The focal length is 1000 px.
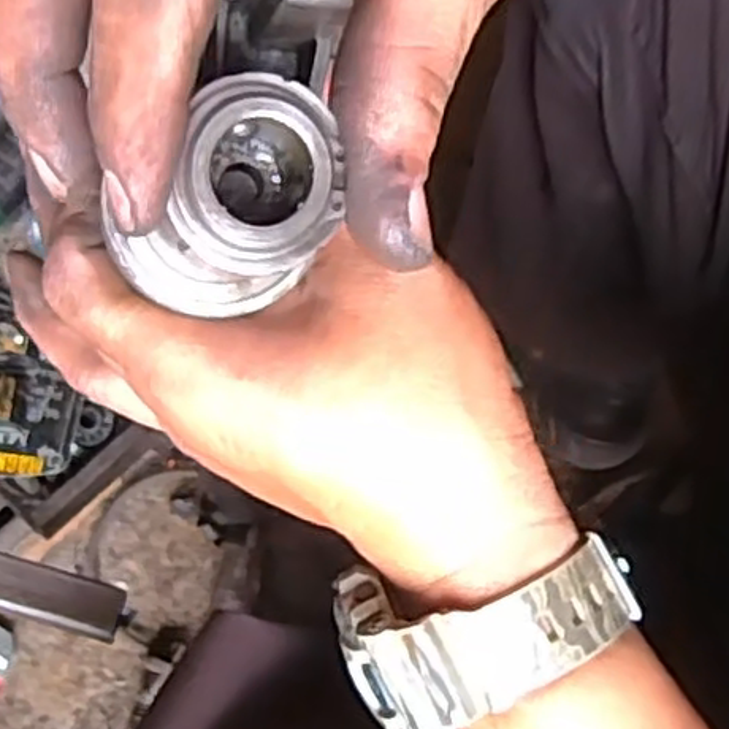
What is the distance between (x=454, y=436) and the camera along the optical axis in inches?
9.65

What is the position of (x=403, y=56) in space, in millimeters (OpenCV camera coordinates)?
(6, -56, 194)

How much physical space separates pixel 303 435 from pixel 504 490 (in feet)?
0.165

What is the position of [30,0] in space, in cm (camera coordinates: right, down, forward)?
(-6.0, -6.5, 18.1)

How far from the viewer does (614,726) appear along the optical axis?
239 millimetres

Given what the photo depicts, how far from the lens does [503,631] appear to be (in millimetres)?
241

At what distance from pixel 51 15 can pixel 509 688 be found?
0.579 ft

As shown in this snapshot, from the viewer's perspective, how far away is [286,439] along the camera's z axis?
24.5 cm

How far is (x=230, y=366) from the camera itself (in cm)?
24.2

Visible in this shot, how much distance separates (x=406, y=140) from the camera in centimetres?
19.5

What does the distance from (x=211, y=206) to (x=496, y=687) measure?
0.433ft

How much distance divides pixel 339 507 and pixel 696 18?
1.019ft

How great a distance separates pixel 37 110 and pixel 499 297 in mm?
553

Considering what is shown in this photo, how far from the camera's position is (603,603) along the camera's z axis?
0.819ft

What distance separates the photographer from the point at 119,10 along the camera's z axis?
170 mm

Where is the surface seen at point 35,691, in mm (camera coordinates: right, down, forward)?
(-238, 239, 688)

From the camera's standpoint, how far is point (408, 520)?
248 mm
